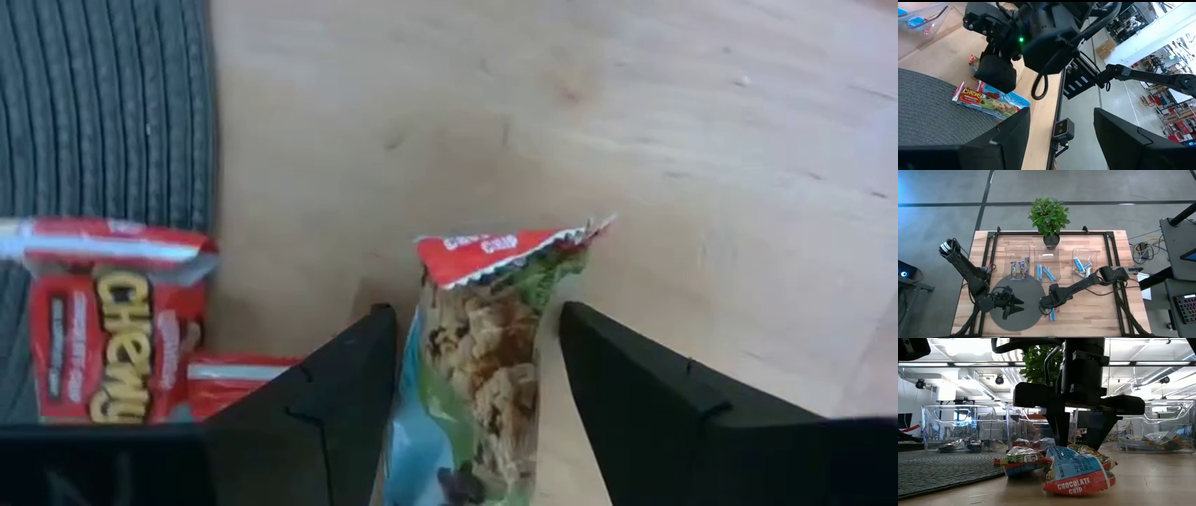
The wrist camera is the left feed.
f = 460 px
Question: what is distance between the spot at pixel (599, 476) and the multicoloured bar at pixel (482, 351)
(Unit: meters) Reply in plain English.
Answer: distance from the spot at pixel (599, 476) to the multicoloured bar at pixel (482, 351) is roughly 0.06m

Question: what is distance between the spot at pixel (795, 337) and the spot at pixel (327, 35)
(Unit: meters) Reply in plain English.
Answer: distance from the spot at pixel (795, 337) to the spot at pixel (327, 35) is roughly 0.13m

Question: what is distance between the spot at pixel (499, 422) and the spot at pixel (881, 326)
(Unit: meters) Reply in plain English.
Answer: distance from the spot at pixel (499, 422) to the spot at pixel (881, 326) is roughly 0.10m

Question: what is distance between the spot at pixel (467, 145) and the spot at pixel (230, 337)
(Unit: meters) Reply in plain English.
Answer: distance from the spot at pixel (467, 145) to the spot at pixel (230, 337) is roughly 0.07m

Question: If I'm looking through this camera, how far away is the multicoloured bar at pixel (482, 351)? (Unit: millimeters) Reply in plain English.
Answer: From the lens, the multicoloured bar at pixel (482, 351) is about 86mm away.

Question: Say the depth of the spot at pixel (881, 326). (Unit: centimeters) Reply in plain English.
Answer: Along the camera's viewing axis, the spot at pixel (881, 326) is 11cm out.

